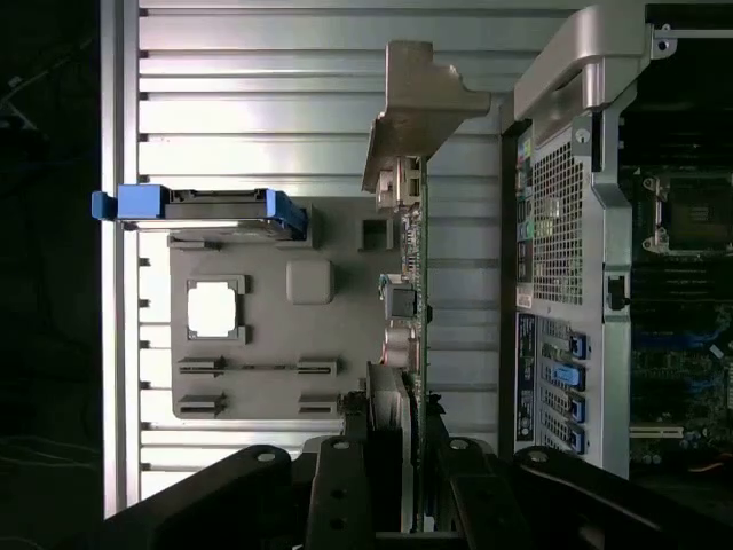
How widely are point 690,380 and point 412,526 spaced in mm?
406

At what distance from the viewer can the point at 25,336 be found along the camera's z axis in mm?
1317

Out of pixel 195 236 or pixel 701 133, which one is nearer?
pixel 195 236

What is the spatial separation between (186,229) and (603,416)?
27.9cm

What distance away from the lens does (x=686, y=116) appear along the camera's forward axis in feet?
1.326

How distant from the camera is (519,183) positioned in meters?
0.398

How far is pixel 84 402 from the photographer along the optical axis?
1313 millimetres

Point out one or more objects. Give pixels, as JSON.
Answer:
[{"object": "gpu", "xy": [411, 264]}]

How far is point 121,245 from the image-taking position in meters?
0.435

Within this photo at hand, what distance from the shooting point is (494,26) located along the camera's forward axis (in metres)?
0.421

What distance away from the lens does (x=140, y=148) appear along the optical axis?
43.4 cm

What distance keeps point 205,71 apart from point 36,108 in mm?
1234

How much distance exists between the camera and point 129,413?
0.436 meters

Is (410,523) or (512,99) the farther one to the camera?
(512,99)

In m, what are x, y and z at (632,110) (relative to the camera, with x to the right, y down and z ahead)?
(0.238, -0.152, 0.398)

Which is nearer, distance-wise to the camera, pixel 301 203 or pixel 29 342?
pixel 301 203

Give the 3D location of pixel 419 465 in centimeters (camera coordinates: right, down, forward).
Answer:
(1.5, 5.1, 12.3)

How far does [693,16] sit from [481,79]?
18.7 centimetres
